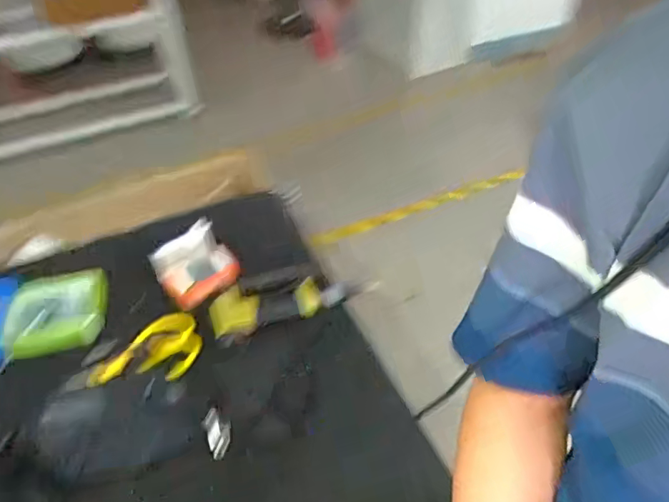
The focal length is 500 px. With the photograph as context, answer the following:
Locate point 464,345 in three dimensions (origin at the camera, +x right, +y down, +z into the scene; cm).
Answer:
(9.8, 7.2, 38.3)

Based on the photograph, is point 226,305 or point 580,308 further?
point 226,305

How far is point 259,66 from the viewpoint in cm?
104.0

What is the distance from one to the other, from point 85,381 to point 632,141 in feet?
2.608

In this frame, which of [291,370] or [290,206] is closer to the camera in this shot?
[291,370]

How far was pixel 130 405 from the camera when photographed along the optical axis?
71.5cm

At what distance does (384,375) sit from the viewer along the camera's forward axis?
0.798 m

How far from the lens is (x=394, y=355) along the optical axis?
0.822 meters

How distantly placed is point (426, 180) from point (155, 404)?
1471mm

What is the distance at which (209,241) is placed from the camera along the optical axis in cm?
92.4

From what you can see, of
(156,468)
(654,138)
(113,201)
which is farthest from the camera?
(113,201)

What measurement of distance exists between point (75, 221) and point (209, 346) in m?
0.960

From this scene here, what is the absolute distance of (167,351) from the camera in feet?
2.660

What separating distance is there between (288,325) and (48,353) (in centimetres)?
40.1

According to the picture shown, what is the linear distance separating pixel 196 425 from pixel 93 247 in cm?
52.8

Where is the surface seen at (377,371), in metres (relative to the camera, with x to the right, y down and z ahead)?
(0.069, 0.192, 0.803)

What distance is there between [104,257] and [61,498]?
557 millimetres

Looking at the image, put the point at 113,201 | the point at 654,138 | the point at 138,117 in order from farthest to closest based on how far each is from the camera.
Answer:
the point at 138,117, the point at 113,201, the point at 654,138

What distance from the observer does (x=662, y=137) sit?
23.1 centimetres

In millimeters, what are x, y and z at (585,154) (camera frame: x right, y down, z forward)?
(132, -51, 265)

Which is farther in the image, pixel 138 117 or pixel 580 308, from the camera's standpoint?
pixel 138 117

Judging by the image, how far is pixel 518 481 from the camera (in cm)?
42.7

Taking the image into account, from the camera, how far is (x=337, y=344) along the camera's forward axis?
0.833 m
